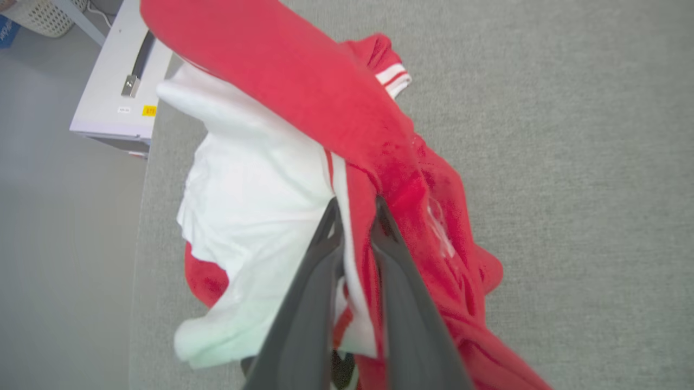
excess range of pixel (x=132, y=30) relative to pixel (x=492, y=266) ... 38.2 cm.
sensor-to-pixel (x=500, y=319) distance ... 14.6 cm.
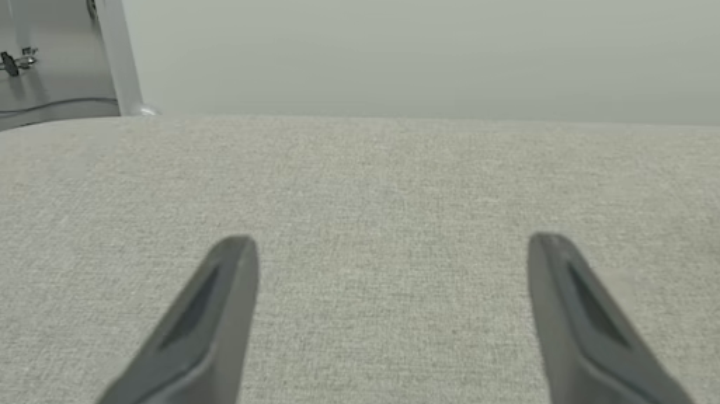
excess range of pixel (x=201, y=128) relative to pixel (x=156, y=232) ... 11.2 cm.
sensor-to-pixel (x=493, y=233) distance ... 32.6 cm.
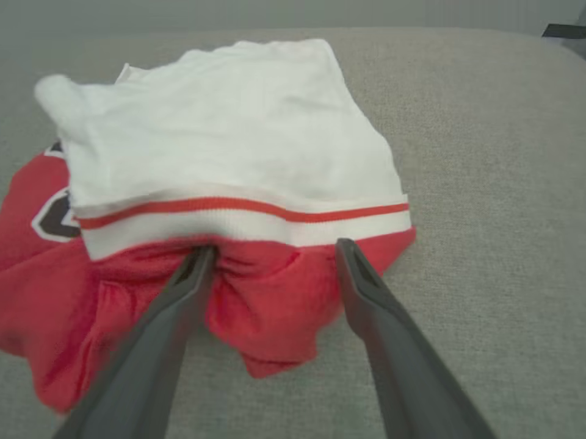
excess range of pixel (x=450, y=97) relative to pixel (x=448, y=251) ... 7.2 cm.
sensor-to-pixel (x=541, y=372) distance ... 13.5 cm.
